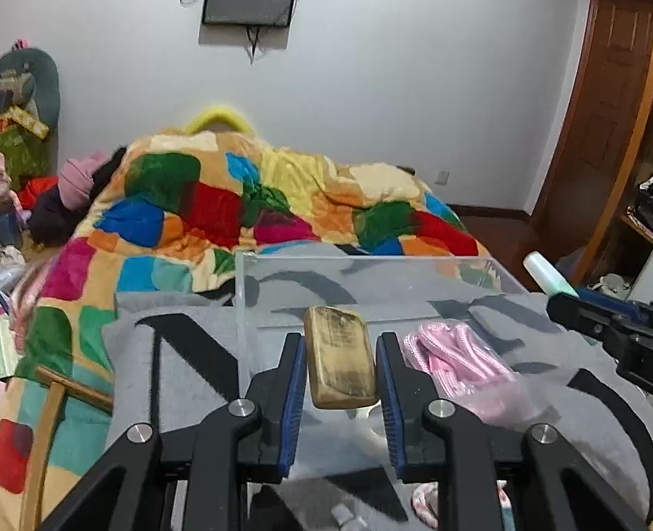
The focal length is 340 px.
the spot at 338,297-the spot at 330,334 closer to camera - The spot at 330,334
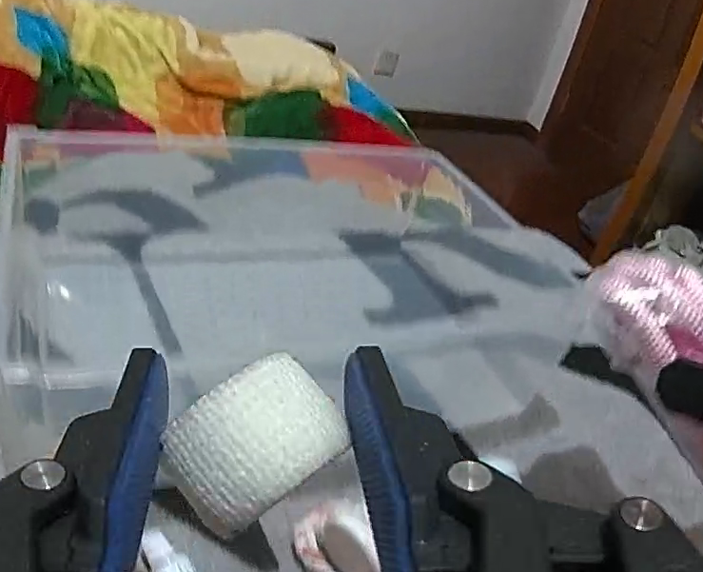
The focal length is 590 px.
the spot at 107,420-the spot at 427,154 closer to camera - The spot at 107,420
